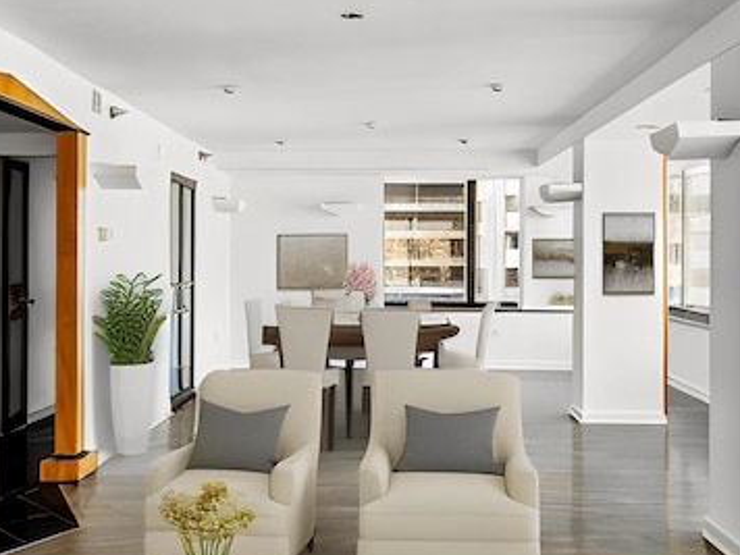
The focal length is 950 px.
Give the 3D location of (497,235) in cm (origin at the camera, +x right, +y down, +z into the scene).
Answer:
(163, -53, 1210)

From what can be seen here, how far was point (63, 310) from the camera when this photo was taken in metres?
6.34

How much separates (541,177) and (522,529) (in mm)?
8372

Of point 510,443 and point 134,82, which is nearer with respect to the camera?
point 510,443

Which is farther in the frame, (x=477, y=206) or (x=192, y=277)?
(x=477, y=206)

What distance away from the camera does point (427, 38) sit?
5.48m

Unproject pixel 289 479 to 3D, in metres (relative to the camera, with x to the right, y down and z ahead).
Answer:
(-0.35, 0.88, 4.18)

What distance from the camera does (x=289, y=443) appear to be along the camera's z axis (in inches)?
184

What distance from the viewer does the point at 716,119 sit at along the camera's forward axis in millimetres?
4923

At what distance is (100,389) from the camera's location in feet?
22.9

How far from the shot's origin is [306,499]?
4.40 m

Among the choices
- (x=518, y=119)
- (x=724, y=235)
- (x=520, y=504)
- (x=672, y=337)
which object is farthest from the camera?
(x=672, y=337)

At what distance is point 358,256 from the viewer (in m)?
11.8

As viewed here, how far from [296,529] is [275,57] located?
10.2 feet

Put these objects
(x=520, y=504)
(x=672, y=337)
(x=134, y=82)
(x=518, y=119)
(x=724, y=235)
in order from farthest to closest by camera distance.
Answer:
(x=672, y=337), (x=518, y=119), (x=134, y=82), (x=724, y=235), (x=520, y=504)

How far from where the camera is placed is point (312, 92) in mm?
7328

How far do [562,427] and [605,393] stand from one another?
0.58 meters

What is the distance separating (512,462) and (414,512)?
21.7 inches

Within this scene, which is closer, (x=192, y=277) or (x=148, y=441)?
(x=148, y=441)

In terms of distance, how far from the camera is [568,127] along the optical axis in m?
9.09

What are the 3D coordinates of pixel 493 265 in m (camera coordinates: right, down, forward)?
(1.58, -0.16, 12.14)

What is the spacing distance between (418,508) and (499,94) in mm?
4215

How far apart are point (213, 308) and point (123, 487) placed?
5251mm
